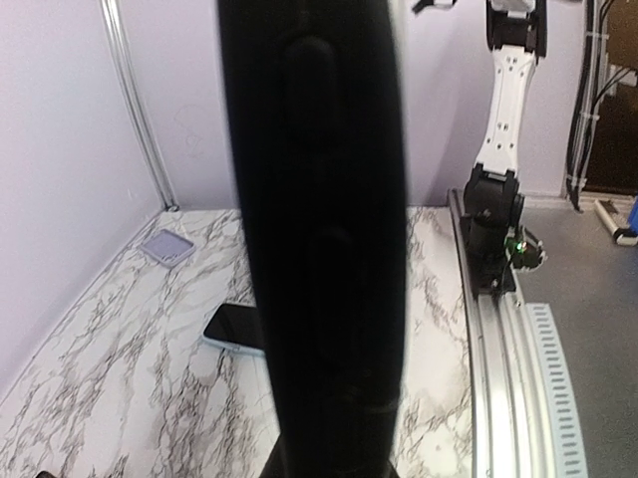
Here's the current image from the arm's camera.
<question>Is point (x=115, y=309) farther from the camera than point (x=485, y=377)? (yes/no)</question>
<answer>yes</answer>
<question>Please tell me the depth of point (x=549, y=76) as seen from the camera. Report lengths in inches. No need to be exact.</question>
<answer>approximately 20 inches</answer>
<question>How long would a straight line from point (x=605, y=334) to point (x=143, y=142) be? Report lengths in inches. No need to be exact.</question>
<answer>approximately 41 inches</answer>
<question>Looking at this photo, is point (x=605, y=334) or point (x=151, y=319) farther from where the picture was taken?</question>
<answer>point (x=151, y=319)</answer>
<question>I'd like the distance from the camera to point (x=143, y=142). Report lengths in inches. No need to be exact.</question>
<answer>approximately 30 inches</answer>
